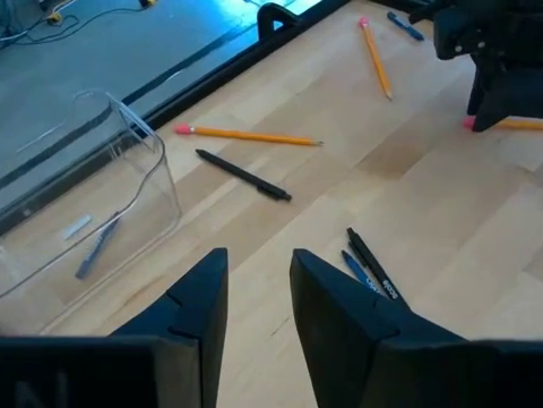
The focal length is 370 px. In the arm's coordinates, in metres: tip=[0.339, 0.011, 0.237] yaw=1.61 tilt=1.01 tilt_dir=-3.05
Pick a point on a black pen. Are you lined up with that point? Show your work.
Black pen: at (268, 188)
Going straight down, the gripper lands: below the image
Gap right in the image ≈ 0.018 m
Gap up in the image ≈ 0.224 m
Image right, in the arm's axes = (cos(yaw), sin(yaw)) = (cos(1.61), sin(1.61)) = (-0.039, 0.999)
Image up, in the arm's axes = (-sin(yaw), cos(yaw)) = (-0.999, -0.039)
Move = gap right · image right + gap up · image up = 0.018 · (-0.039, 0.999) + 0.224 · (-0.999, -0.039) = (-0.224, 0.009) m
Goal = tip + move = (0.339, 0.011) + (-0.224, 0.009) = (0.115, 0.020) m
Distance to move = √((-0.224)² + 0.009²) = 0.224 m
Lined up (within 0.02 m)? 0.224 ≥ 0.02, so no
